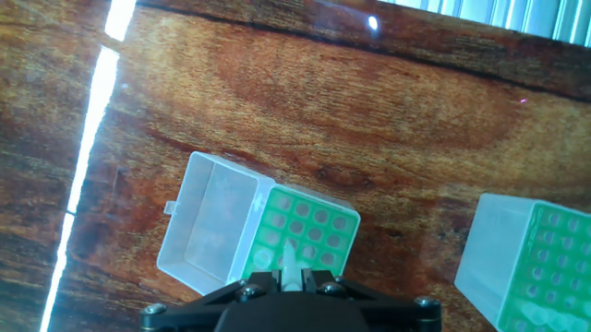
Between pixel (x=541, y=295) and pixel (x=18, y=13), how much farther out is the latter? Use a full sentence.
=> The difference in camera distance, pixel (x=18, y=13) minus pixel (x=541, y=295), is 131mm.
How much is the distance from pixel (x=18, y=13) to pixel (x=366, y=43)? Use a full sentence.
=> Measured point to point, pixel (x=18, y=13) and pixel (x=366, y=43) are 423mm apart.
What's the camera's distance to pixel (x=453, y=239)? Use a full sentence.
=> The picture puts pixel (x=453, y=239) at a depth of 507mm.
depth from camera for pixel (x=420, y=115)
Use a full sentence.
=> By my estimate, pixel (x=420, y=115) is 505mm from the camera.
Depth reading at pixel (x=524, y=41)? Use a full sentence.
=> The camera sees pixel (x=524, y=41) at a depth of 503mm.
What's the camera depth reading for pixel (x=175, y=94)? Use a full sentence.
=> In camera coordinates, pixel (x=175, y=94) has a depth of 507mm.
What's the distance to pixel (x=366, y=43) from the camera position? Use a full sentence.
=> From where the picture was taken, pixel (x=366, y=43) is about 504mm away.
